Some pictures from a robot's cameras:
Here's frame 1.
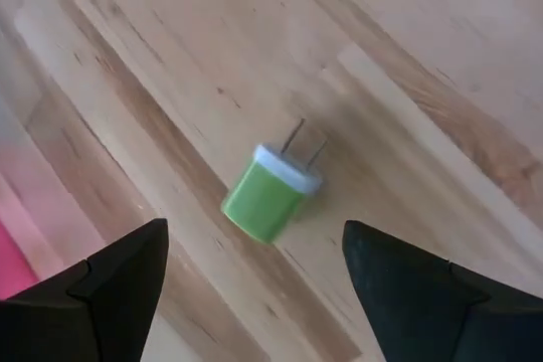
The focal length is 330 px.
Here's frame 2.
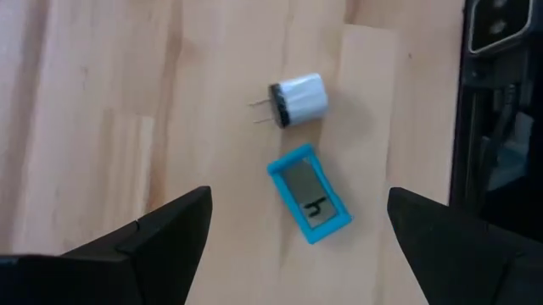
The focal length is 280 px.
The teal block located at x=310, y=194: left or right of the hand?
Right.
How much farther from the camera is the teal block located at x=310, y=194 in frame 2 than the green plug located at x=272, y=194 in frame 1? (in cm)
6.4 cm.
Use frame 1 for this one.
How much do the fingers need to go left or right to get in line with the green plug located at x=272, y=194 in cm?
Right 0.8 cm.
